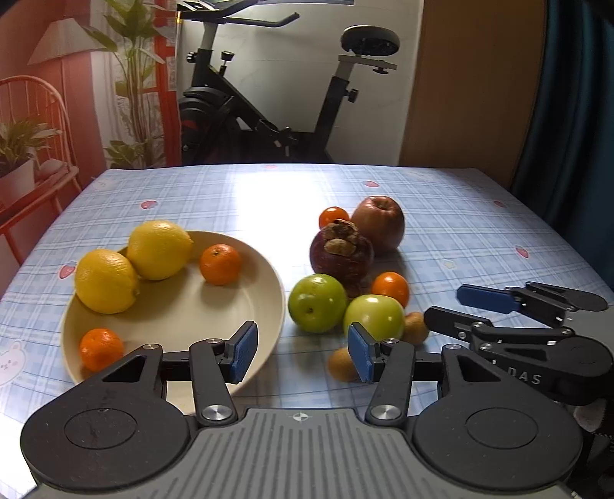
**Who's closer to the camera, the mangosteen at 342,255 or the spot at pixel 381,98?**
Closer: the mangosteen at 342,255

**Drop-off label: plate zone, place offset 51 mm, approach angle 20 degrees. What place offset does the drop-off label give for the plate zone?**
The label gives a place offset of 51 mm.

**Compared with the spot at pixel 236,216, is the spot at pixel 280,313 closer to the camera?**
yes

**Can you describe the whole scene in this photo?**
A robot gripper reaches over a table with a light checked cloth, where a round plate and an assortment of fruit are laid out. Another black gripper comes in from the right. An exercise bike stands in the background, with a dark curtain to one side and a red chair to the other.

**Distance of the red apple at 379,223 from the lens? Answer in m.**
Roughly 0.278 meters.

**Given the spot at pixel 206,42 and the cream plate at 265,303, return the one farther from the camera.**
the spot at pixel 206,42

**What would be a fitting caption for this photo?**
Robot grippers at a table of colorful fruit beside a round plate.

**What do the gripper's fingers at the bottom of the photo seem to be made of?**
They seem to be made of black plastic with blue pads at the tips.

